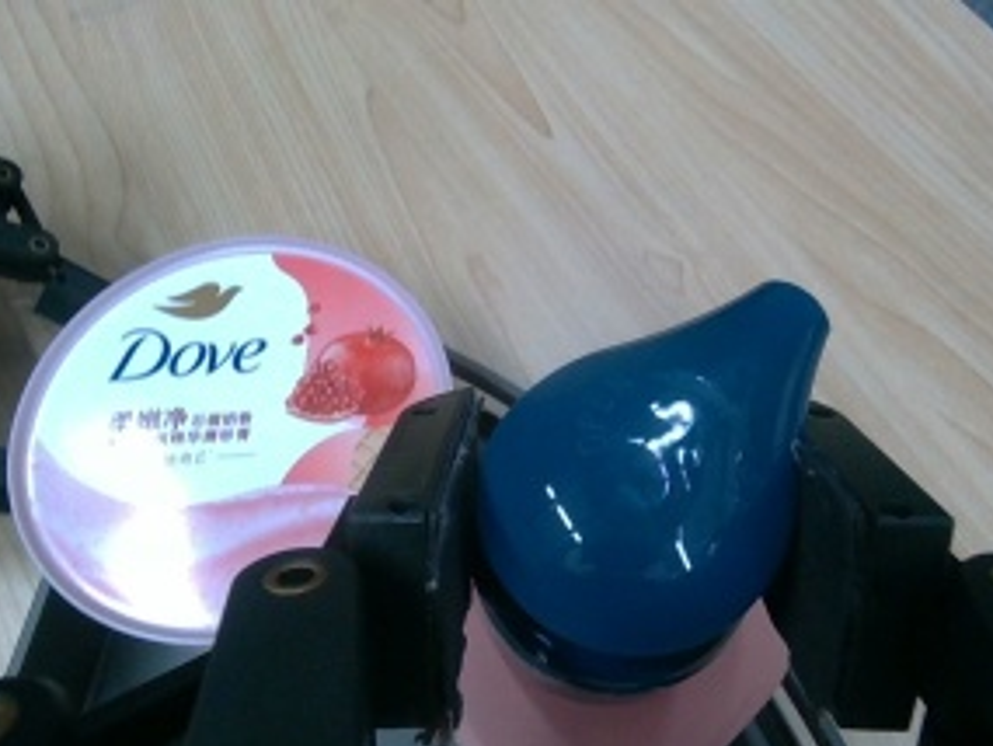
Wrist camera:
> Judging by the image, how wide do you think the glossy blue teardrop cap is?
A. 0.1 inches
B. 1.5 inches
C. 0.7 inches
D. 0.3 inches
B.
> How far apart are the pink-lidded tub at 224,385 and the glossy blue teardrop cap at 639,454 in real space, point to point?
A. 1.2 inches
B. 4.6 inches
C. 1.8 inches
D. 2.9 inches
B.
